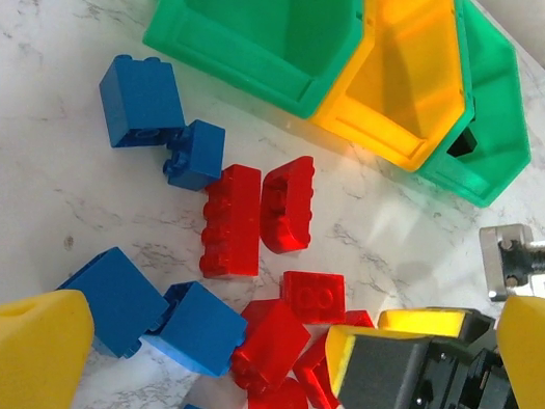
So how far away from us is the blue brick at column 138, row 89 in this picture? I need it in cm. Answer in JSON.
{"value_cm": 21.2}

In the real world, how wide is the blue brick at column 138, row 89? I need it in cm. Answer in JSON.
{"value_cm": 4.1}

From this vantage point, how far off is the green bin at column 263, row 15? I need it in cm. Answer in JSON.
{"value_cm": 32.5}

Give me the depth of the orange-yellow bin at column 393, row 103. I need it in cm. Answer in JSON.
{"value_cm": 38.7}

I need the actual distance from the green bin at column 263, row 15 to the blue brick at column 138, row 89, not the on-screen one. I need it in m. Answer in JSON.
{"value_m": 0.154}

